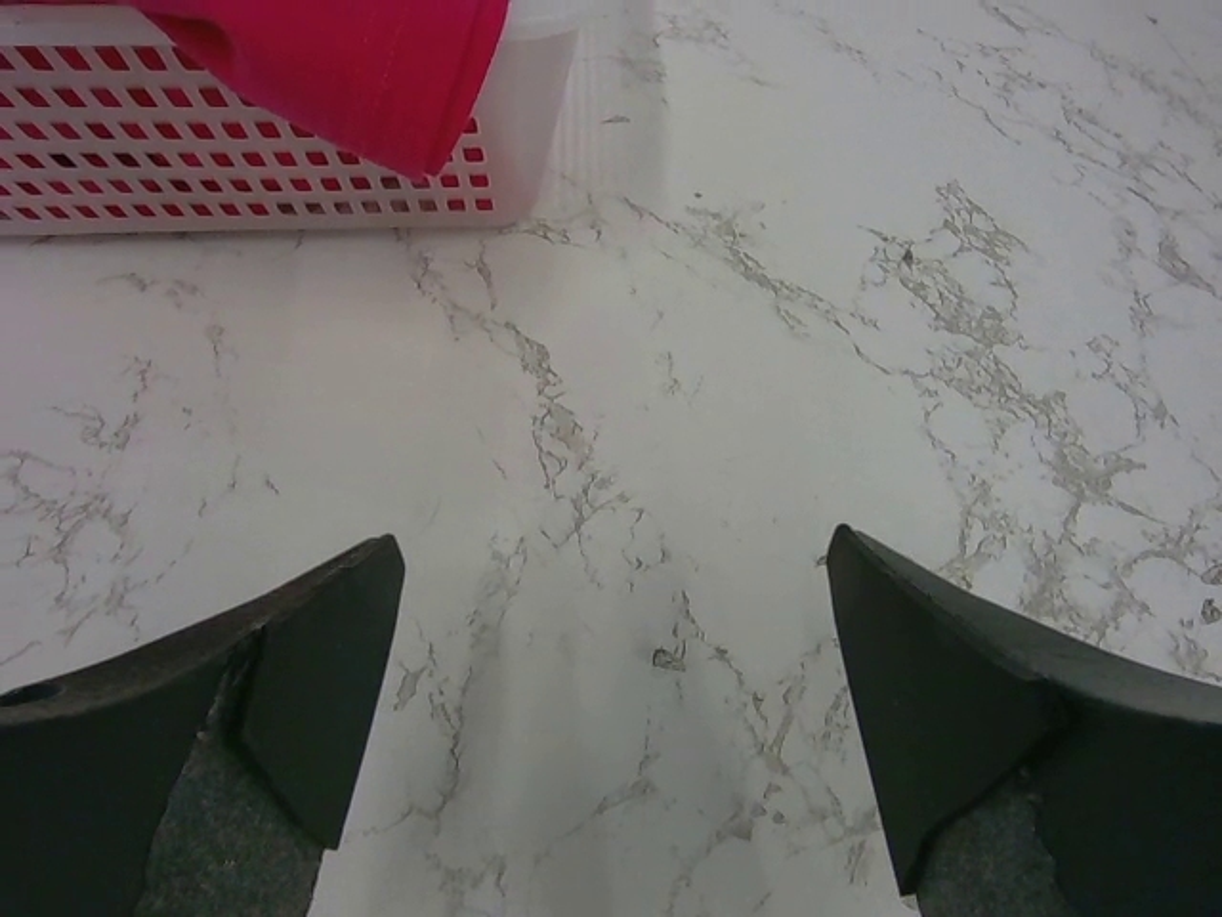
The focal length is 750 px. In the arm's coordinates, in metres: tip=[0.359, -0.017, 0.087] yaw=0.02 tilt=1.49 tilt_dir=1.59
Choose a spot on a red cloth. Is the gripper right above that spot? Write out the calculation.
Red cloth: pixel (375, 75)
Where the gripper would land: (614, 677)
Gap right in the image: about -0.056 m
Gap up in the image: about 0.102 m
Image right, in the arm's axes = (cos(yaw), sin(yaw)) = (cos(0.02), sin(0.02)) = (1.000, 0.020)
Image up, in the arm's axes = (-sin(yaw), cos(yaw)) = (-0.020, 1.000)
Move = gap right * image right + gap up * image up = -0.056 * (1.000, 0.020) + 0.102 * (-0.020, 1.000) = (-0.058, 0.101) m
New position = tip + move = (0.359, -0.017) + (-0.058, 0.101) = (0.301, 0.084) m
Length of the move = sqrt((-0.058)^2 + 0.101^2) = 0.116 m
Lined up (within 0.02 m)? 0.116 >= 0.02, so no
